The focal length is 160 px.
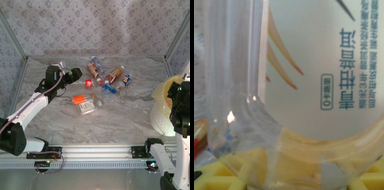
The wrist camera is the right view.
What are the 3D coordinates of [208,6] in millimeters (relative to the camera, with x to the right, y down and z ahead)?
(-249, -276, 485)

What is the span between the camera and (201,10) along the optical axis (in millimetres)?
483

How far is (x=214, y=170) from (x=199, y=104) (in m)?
0.662

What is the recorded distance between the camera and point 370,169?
0.203ft

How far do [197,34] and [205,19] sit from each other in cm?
5.7

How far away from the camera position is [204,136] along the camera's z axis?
0.485 metres

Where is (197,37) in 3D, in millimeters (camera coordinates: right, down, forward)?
(-310, -196, 527)

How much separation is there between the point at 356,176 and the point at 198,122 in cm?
54.6

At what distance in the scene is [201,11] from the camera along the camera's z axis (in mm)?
485

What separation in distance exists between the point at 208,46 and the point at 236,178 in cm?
58.3

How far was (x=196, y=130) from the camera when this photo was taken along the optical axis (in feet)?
1.566

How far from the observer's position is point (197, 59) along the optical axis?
1.894 feet

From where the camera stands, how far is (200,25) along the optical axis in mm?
509

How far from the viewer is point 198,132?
18.73 inches

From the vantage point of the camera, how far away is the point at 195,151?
462 mm

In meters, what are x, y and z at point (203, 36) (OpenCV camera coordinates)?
(-0.293, -0.200, 0.531)
